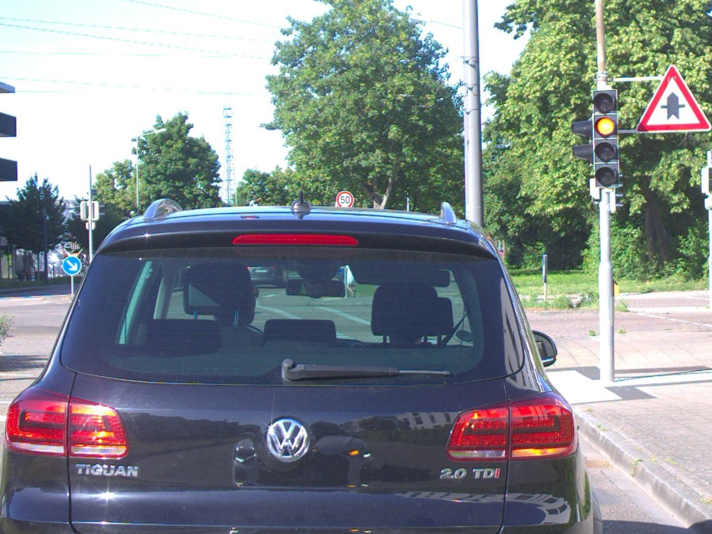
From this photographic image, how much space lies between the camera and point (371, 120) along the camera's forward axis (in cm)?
6737

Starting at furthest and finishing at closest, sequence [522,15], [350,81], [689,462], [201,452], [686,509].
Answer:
[350,81] → [522,15] → [689,462] → [686,509] → [201,452]

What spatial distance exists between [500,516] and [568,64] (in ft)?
146

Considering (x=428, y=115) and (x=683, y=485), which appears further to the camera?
(x=428, y=115)

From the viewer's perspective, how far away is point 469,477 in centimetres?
471

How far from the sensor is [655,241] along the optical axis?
5606cm

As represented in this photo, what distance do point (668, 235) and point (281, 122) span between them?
22.5 m

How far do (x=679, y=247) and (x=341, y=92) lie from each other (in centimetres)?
1946

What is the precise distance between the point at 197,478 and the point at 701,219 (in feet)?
163

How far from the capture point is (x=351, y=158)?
224ft

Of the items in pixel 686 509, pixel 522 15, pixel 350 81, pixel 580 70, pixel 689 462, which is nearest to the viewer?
pixel 686 509

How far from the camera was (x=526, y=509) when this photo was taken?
15.3ft

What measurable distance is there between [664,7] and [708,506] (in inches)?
1604

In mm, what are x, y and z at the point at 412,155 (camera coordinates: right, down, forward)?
(2177, -4295, 67502)

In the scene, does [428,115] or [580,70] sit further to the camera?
[428,115]

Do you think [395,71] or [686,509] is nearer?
[686,509]

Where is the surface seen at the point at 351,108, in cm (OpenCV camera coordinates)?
(-18, -600, 6671)

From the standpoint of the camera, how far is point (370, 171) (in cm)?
6876

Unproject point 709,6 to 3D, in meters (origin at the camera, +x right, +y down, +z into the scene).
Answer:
(9.92, -7.24, 48.78)

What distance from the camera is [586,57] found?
49312mm

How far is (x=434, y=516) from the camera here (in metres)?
4.68

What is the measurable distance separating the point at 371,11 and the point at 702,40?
773 inches

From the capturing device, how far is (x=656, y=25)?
168 feet
